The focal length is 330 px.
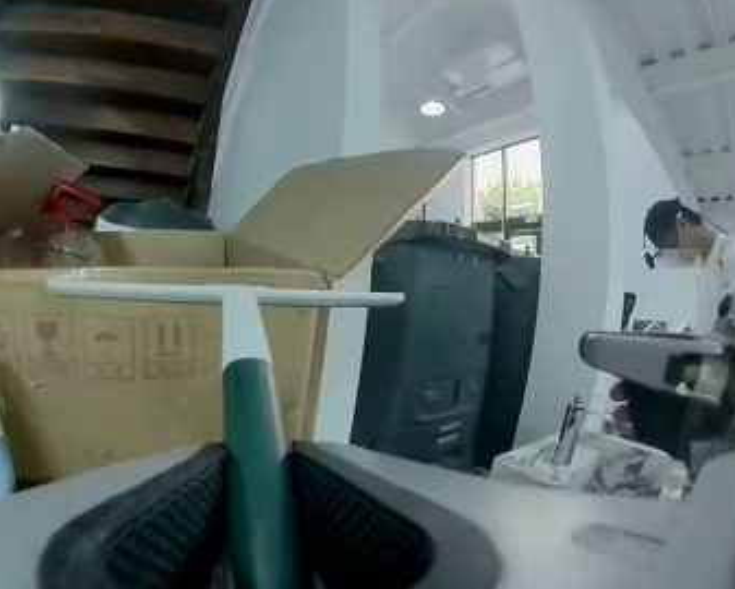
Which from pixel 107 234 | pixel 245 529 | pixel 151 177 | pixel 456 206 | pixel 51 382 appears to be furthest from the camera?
pixel 456 206

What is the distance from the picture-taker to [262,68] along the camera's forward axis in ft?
4.163

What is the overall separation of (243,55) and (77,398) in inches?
80.62

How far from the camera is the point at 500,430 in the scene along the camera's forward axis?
4.188 ft

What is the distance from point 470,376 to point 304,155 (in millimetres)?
835

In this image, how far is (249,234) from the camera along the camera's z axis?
670mm

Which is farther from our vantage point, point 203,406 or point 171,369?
point 203,406

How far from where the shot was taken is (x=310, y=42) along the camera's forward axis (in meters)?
0.838

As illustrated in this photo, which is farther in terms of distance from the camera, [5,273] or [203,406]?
[203,406]

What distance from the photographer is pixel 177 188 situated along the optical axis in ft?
6.305

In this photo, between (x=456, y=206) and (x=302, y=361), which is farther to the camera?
(x=456, y=206)

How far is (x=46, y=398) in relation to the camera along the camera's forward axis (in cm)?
21.5

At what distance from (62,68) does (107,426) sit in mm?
1888

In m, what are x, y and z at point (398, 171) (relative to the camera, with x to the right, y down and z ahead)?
(0.050, -0.180, 0.486)

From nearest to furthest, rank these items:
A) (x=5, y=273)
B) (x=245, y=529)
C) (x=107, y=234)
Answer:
(x=245, y=529), (x=5, y=273), (x=107, y=234)

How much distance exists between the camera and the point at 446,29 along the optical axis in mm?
3660

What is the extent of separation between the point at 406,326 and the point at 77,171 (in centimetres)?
88.9

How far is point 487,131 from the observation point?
5.654 m

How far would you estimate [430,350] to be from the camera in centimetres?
96.7

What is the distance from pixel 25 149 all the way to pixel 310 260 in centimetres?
39.2

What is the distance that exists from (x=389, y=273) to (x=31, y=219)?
886 mm

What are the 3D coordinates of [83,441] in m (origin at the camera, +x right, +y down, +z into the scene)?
(-0.286, 0.166, 0.244)

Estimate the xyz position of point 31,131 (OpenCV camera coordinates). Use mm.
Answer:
(-348, -187, 210)
